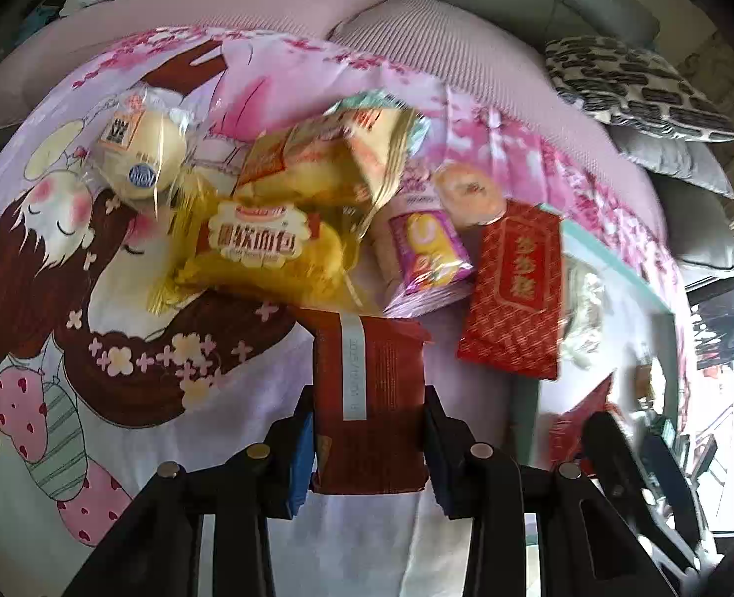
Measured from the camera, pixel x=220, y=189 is 16.1 centimeters away.
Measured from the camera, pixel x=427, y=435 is 9.4 centimeters away.
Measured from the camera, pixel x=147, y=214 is 14.3 centimeters away.
